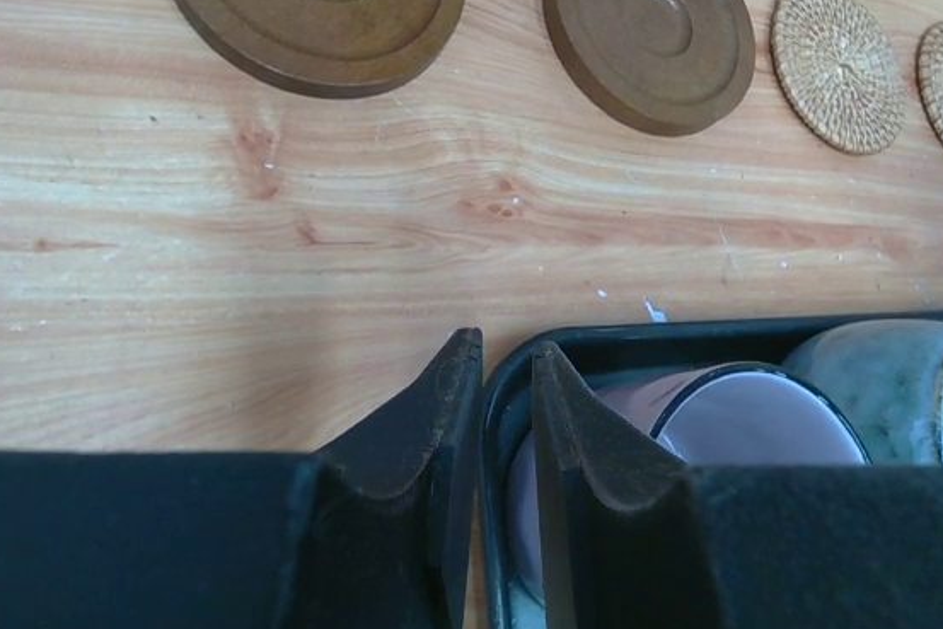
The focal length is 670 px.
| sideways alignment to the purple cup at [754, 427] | right: 7.8 cm |
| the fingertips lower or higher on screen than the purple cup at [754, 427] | higher |
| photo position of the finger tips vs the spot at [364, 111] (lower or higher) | lower |
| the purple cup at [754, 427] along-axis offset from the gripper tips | 1.6 cm |
